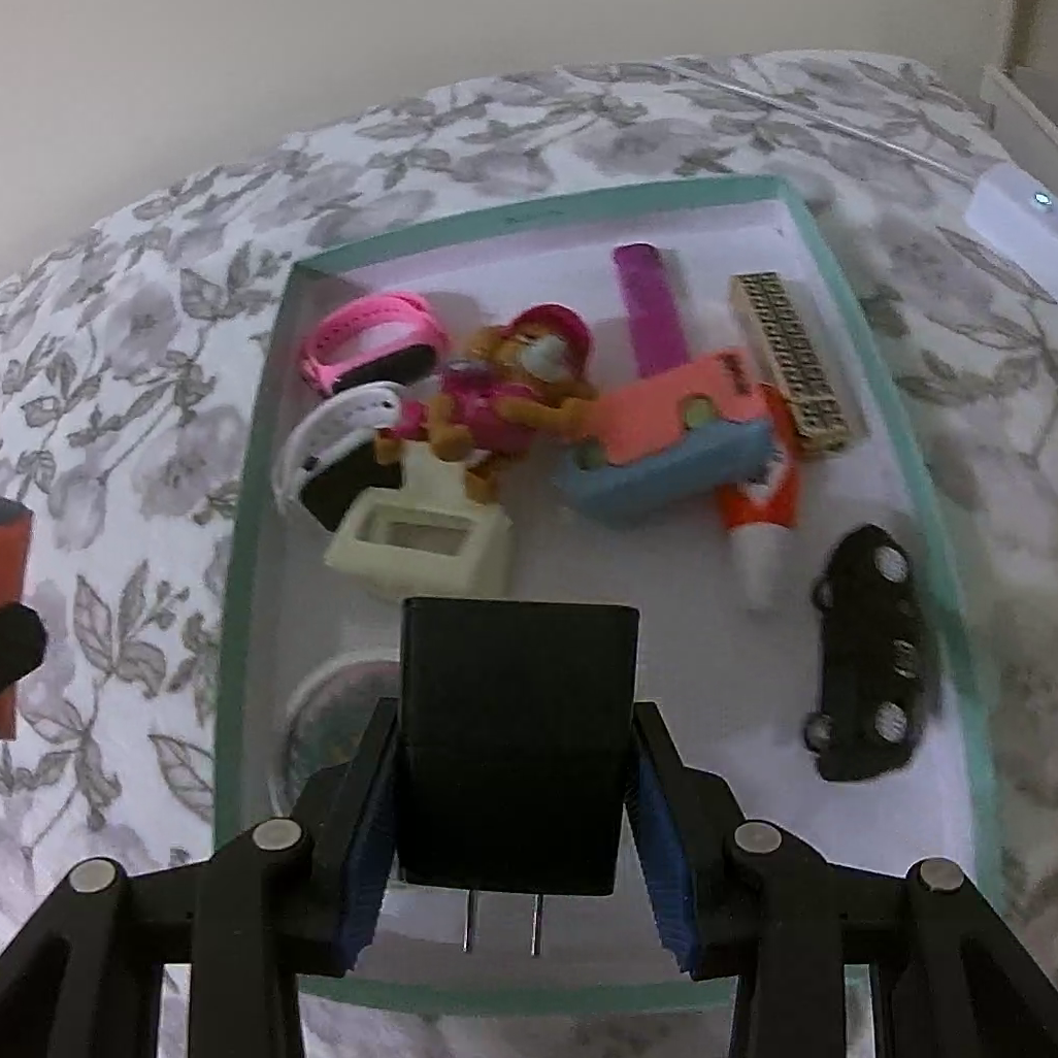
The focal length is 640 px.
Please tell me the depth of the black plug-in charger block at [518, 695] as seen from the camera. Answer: About 0.105 meters
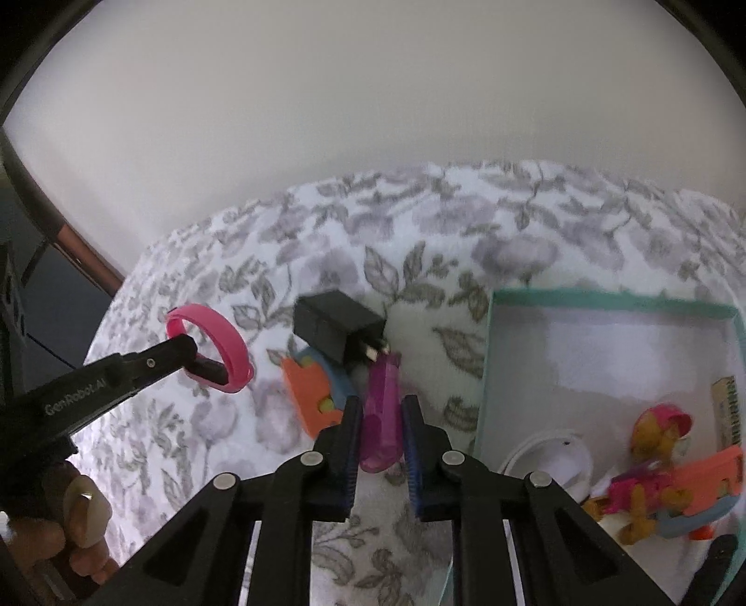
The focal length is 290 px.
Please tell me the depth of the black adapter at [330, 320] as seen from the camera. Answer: About 0.173 meters
